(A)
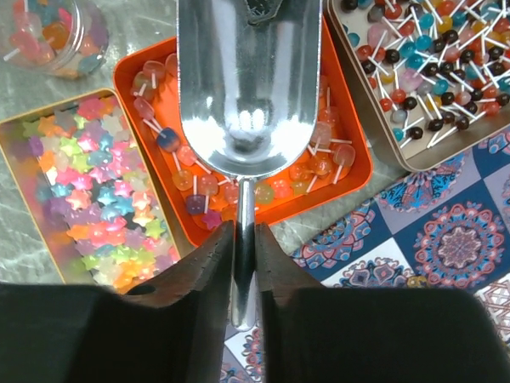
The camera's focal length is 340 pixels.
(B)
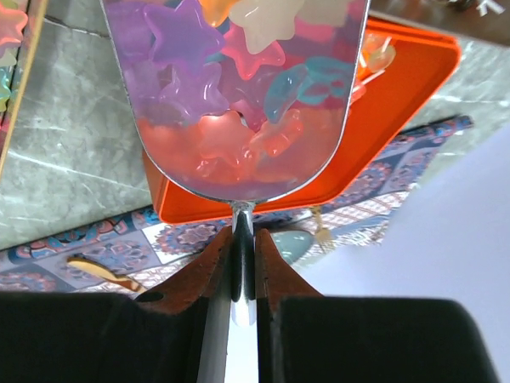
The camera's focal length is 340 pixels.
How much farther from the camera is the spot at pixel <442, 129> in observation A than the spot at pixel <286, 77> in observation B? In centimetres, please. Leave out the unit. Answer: 25.3
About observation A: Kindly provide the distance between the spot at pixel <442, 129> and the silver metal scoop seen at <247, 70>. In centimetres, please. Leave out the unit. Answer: 28.8
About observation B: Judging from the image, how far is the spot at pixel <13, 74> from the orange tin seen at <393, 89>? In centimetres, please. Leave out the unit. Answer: 26.0
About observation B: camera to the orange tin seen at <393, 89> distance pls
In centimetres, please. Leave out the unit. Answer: 26.9
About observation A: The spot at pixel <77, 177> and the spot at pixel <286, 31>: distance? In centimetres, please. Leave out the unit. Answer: 28.0
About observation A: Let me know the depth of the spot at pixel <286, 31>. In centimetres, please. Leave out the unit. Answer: 14.6
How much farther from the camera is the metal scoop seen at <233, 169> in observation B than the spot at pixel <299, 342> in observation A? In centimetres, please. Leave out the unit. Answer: 8.1
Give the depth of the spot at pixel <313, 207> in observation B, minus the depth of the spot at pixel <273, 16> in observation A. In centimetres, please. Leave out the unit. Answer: 34.3
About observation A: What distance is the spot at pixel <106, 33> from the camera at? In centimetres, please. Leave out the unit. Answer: 31.9
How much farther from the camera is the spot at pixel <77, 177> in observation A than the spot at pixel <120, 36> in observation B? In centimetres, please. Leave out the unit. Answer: 24.6
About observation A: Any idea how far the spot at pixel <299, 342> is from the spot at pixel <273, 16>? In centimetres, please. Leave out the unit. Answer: 14.4
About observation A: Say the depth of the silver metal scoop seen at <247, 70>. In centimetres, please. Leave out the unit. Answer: 14.9
